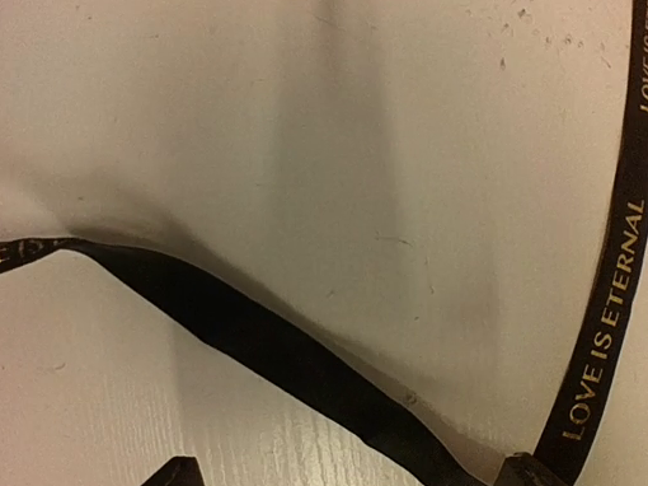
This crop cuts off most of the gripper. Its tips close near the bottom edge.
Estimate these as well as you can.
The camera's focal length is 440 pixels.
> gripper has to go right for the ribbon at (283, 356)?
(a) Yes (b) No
(b) No
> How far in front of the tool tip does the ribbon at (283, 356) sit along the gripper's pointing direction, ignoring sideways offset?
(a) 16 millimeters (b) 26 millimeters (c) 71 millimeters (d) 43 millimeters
(c) 71 millimeters
